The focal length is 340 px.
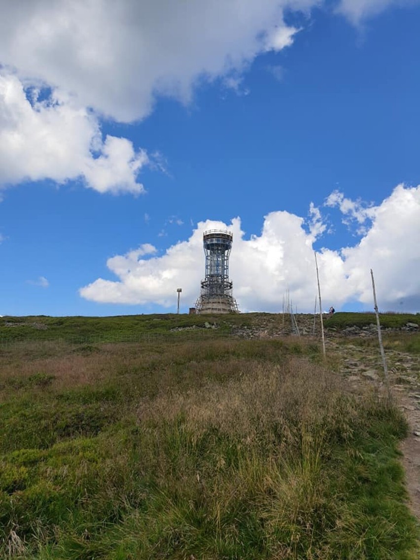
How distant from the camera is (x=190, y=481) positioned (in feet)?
16.4

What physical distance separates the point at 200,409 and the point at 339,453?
291 centimetres

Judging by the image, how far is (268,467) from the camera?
5.08 meters

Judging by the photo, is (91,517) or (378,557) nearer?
(378,557)

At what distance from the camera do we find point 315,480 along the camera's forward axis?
487 centimetres

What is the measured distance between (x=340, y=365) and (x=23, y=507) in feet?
45.4

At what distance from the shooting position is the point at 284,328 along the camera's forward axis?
124 ft

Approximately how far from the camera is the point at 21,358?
72.1 feet

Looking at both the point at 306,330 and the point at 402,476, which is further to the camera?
the point at 306,330

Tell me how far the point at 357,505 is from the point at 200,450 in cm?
286

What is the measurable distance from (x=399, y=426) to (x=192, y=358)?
37.6 ft

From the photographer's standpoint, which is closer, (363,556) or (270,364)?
(363,556)

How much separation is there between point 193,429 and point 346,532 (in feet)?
10.9

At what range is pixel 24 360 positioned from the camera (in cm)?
2116

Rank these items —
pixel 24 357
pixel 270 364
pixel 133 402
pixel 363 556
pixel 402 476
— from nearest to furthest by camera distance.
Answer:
pixel 363 556, pixel 402 476, pixel 133 402, pixel 270 364, pixel 24 357

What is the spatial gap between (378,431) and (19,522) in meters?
6.65

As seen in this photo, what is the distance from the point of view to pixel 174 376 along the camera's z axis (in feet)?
44.5

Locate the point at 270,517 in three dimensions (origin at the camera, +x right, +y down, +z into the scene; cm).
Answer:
(77, 302, 427)

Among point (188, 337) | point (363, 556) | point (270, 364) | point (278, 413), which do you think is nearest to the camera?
point (363, 556)

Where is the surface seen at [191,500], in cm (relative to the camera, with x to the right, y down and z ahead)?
(-25, 299, 459)

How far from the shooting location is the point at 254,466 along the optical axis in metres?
5.07

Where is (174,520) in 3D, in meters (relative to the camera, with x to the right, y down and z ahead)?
(-0.46, 3.12, 4.37)

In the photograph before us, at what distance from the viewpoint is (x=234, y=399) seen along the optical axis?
7848 mm
